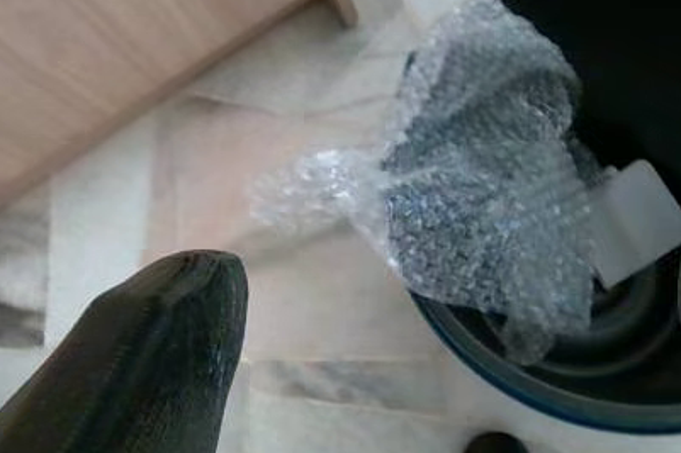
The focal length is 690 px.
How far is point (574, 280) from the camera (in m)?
0.462
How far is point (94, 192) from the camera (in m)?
0.765
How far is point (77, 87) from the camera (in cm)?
62.8
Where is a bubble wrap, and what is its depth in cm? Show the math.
Pixel: (469, 197)
Endpoints: (393, 116), (581, 328)
Apparent size = √((581 − 393)² + (328 − 116)²) = 283 px
Actual size ≈ 18.8 cm
Depth = focal length × actual size ÷ apparent size = 690 × 18.8 ÷ 283 = 45.8 cm
